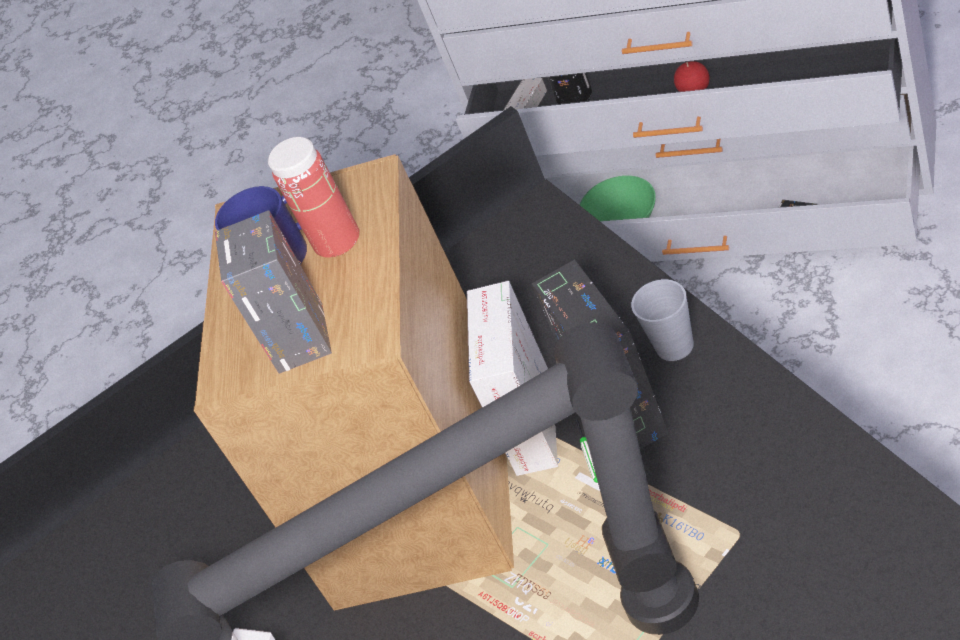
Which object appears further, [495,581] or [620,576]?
[495,581]

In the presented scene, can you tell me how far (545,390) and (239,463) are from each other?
440 mm

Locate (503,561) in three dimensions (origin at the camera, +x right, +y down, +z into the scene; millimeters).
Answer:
(30, 311, 2129)

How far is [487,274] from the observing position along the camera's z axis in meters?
2.528

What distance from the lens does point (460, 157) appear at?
8.401 feet

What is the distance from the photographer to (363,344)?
6.159 ft

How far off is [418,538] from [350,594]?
0.150 metres

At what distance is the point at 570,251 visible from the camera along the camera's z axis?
250.4 cm

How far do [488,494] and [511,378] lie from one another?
0.151m

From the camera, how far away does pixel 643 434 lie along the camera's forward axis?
2.195 metres

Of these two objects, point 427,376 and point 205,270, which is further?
point 205,270

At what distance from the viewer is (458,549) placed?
6.910ft

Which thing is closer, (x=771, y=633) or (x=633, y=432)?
(x=633, y=432)

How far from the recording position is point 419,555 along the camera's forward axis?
211.2 centimetres

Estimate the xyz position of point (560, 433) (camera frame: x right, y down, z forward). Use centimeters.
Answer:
(11.1, 15.6, 227.3)

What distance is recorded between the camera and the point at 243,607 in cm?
224.6

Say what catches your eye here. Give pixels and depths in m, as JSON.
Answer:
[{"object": "box", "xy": [272, 292], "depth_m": 1.803}, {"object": "screwdriver", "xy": [587, 453], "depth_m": 2.220}]

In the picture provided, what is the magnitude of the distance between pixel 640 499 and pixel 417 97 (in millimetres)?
2228
